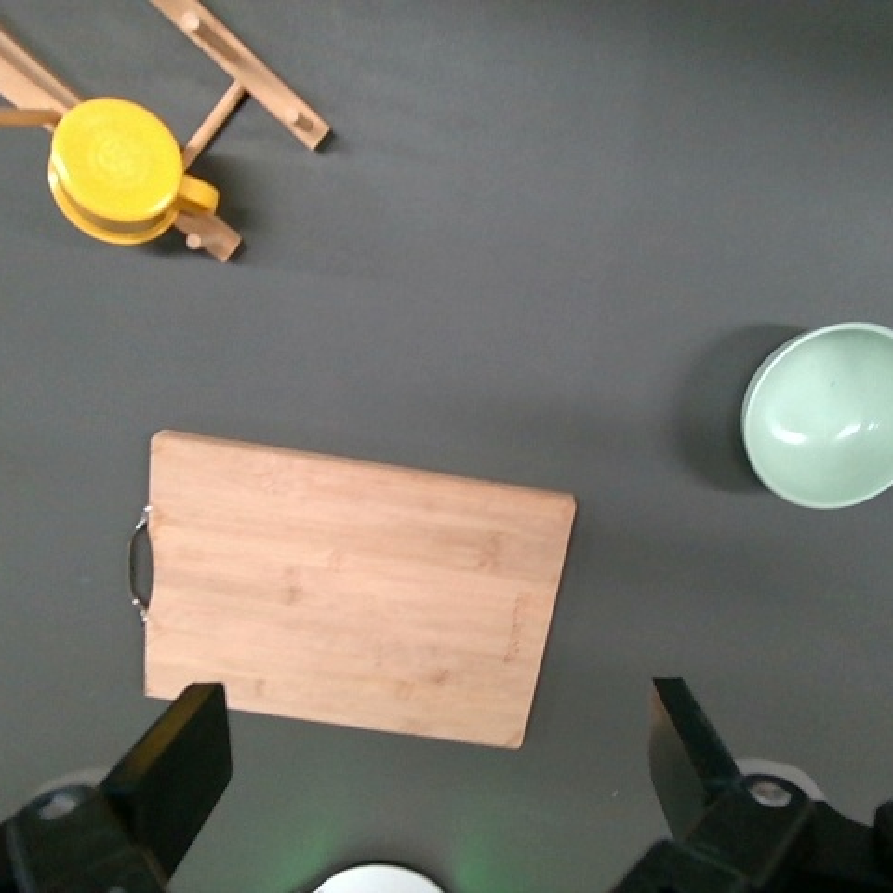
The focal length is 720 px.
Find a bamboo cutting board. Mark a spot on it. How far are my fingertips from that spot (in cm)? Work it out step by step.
Where the fingertips would meet: at (442, 726), depth ≈ 16.4 cm
Bamboo cutting board: at (352, 594), depth ≈ 58.9 cm
Ahead = object depth − fingertip depth = 58.9 − 16.4 = 42.5 cm
Right of the fingertips ≈ -10.0 cm
Down from the fingertips ≈ 5.2 cm
Distance = √(ahead² + right² + down²) = √(42.5² + (-10.0)² + 5.2²) = 44.0 cm
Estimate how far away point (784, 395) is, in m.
0.549
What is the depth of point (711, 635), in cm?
62.1
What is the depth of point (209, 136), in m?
0.493
